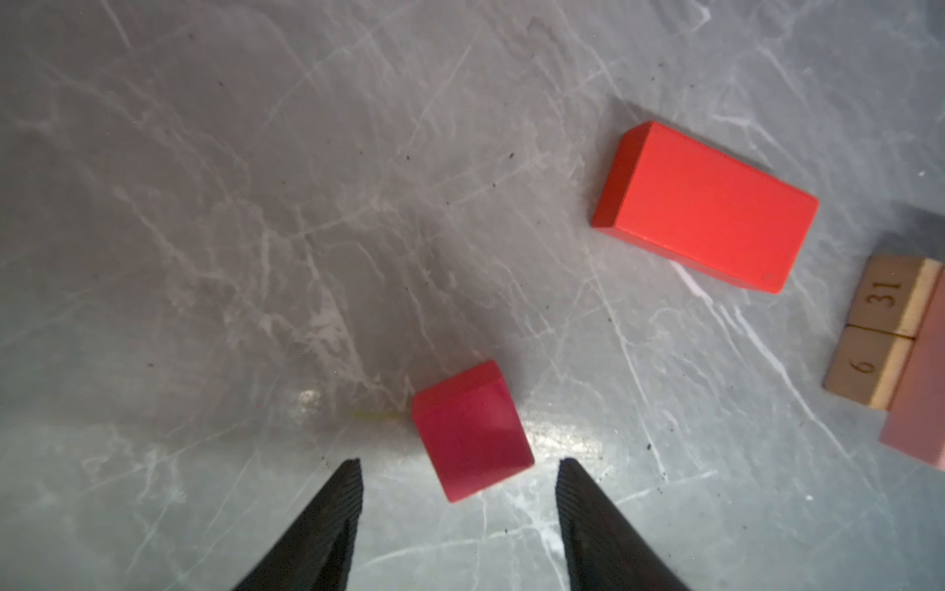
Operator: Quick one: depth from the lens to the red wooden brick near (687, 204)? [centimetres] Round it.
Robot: approximately 10 centimetres
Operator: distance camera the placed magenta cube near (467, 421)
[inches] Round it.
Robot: approximately 4 inches
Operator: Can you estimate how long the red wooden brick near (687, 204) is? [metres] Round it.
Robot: approximately 0.06 metres
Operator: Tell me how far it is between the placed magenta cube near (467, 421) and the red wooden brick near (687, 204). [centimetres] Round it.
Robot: approximately 9 centimetres
